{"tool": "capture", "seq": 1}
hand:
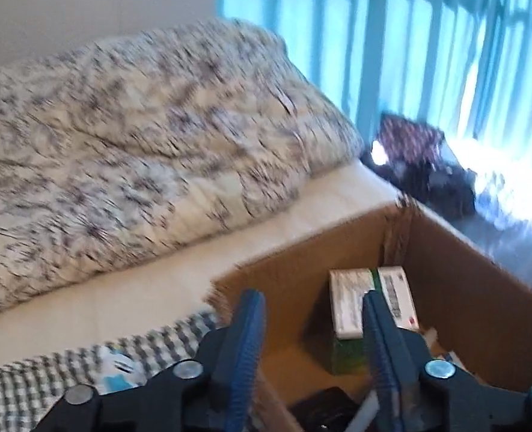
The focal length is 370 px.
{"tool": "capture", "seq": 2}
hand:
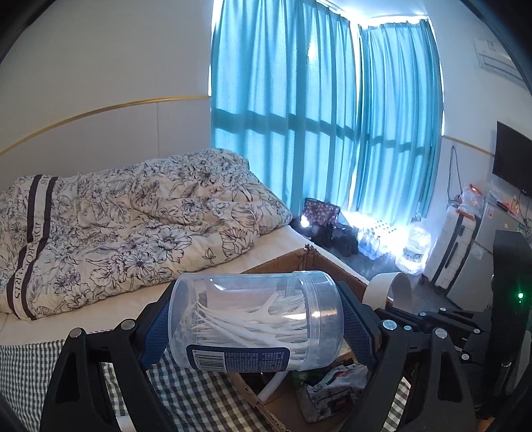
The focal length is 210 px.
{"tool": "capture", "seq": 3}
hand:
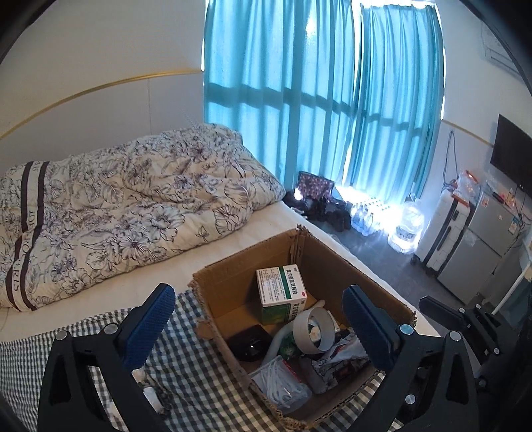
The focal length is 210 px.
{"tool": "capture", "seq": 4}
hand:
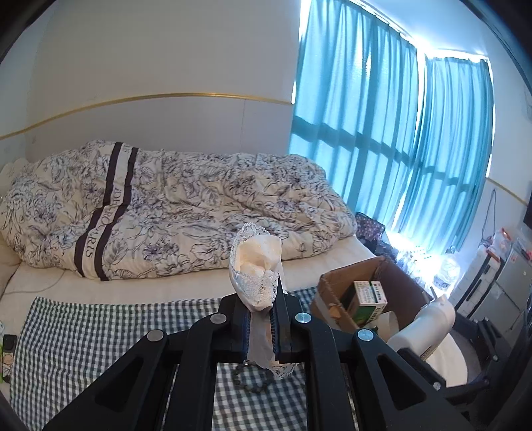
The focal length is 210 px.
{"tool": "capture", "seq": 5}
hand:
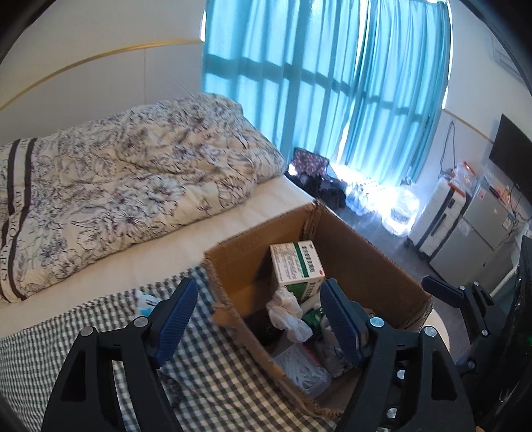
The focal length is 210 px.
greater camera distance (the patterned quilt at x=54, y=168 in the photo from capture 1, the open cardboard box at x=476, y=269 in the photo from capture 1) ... the patterned quilt
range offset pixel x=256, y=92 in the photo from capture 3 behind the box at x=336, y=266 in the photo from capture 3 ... 89 centimetres
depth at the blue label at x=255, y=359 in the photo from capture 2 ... 8 centimetres
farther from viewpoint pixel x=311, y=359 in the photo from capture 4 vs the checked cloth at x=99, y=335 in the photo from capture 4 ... the checked cloth at x=99, y=335 in the photo from capture 4
